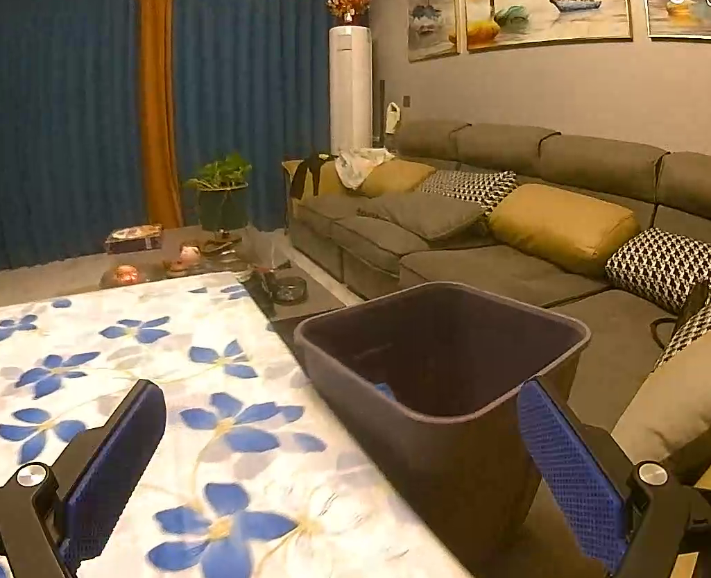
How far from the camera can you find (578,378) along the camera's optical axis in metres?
0.83

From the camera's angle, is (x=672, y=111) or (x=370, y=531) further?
(x=672, y=111)

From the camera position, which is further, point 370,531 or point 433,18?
point 433,18

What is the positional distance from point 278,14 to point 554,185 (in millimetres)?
2608

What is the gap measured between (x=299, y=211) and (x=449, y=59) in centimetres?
146.9

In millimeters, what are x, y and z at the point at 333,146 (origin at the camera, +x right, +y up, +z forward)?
(-180, 1183, 3428)

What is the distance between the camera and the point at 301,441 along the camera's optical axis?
1.130ft

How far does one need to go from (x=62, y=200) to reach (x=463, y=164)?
2902 mm

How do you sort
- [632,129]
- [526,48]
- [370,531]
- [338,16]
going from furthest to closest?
[338,16]
[526,48]
[632,129]
[370,531]

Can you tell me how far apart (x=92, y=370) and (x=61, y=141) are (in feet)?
10.11

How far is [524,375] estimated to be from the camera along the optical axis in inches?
18.97

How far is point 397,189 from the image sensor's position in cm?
243.5

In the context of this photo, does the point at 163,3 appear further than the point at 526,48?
Yes

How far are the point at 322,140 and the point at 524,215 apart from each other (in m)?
2.30

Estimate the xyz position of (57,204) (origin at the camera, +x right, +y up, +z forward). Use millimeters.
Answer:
(-2275, 625, 2672)

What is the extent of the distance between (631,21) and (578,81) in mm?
455

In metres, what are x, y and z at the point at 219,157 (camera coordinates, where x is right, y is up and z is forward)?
(-1.079, 1.044, 3.188)

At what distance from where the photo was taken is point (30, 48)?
84.37 inches

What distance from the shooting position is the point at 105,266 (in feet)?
8.69

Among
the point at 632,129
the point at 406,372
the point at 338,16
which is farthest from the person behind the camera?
the point at 338,16

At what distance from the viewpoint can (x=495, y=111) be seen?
2.35m

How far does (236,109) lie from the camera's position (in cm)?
312.0

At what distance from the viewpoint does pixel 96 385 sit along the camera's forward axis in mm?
395
